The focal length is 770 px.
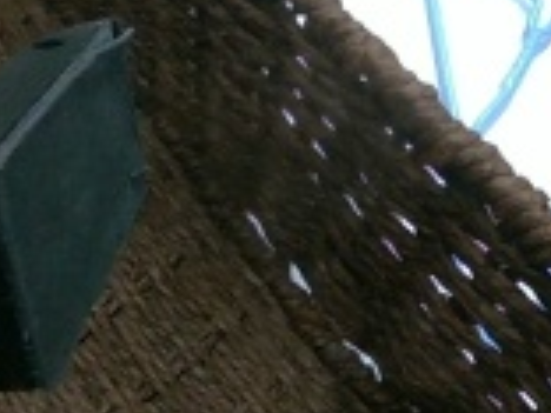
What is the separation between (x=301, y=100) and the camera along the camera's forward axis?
16.3cm

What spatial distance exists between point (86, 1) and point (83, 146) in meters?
0.164

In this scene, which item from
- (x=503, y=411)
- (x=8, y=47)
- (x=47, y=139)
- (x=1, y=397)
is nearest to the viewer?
(x=47, y=139)

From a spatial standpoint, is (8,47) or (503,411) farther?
(8,47)

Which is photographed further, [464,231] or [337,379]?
[337,379]

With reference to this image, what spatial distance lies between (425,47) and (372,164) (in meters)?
0.152

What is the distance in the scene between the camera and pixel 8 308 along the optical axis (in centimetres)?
8.1

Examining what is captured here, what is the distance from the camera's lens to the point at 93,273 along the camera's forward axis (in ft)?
0.324

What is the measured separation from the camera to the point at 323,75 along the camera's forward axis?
0.150 m

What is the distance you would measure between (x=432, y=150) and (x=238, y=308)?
0.110 metres

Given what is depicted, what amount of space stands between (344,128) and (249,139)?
47mm

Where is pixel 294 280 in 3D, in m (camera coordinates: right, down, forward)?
(0.006, 0.021, 0.227)

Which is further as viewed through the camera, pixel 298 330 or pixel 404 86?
pixel 298 330

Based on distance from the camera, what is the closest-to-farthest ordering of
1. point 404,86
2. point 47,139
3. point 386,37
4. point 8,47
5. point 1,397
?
point 47,139 → point 404,86 → point 1,397 → point 8,47 → point 386,37

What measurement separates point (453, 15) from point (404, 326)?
164 mm

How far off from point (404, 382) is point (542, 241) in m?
0.090

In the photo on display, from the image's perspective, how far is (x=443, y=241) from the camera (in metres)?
0.150

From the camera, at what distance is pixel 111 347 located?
221 mm

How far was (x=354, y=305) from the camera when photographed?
0.667 ft

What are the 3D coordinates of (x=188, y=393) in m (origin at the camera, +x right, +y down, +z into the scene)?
(-0.023, 0.051, 0.218)

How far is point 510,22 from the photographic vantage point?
11.94 inches

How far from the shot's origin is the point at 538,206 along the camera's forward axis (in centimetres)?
12.6

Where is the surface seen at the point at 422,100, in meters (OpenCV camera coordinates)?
(0.026, -0.019, 0.134)
